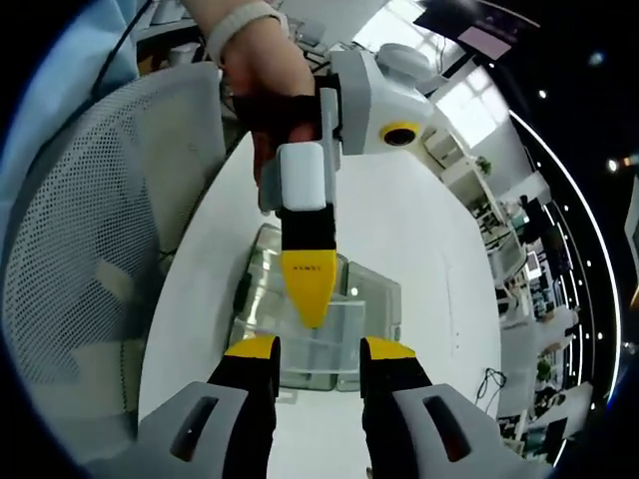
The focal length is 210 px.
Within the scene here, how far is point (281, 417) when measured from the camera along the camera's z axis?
17.6 cm

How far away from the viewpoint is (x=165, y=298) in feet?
0.560

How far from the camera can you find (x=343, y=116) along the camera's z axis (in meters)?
0.108

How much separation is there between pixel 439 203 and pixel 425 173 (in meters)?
0.152

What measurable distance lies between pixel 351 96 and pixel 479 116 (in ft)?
17.719

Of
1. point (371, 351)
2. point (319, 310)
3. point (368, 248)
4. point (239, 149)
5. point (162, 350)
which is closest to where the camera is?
point (371, 351)

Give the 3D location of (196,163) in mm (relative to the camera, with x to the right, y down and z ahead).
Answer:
(-162, -106, 227)

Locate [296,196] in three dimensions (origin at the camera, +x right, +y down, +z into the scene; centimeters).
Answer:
(-1.0, -2.1, 8.7)

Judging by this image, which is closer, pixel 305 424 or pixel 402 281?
pixel 305 424

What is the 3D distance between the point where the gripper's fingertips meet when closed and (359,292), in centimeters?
15.6

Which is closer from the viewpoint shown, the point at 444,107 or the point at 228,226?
the point at 228,226

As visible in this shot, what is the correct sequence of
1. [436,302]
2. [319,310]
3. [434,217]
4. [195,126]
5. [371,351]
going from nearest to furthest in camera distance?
[371,351] < [319,310] < [195,126] < [436,302] < [434,217]

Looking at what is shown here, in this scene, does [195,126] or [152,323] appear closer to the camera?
[152,323]

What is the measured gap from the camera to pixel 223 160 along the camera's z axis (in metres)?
0.280

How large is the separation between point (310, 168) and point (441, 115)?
5.117 metres

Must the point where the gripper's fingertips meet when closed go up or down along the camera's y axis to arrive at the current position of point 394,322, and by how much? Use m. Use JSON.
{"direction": "down", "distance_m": 0.054}

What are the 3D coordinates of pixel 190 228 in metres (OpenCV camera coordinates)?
(-0.153, -0.020, 0.215)

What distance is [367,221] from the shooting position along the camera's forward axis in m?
0.391

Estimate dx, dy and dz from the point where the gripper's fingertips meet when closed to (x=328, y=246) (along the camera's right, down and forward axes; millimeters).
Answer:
(0, -61, -28)

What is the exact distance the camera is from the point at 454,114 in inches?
129.95

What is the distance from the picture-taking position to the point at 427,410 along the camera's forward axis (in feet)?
0.137

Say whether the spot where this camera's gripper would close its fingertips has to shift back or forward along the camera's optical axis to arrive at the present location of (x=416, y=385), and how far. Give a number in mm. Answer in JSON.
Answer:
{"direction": "back", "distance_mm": 69}

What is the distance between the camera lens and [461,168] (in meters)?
2.899

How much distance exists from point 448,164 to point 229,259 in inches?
196.01

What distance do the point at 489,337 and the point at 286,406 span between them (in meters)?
0.794

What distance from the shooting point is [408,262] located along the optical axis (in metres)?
0.411

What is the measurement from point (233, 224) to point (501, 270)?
222.9cm
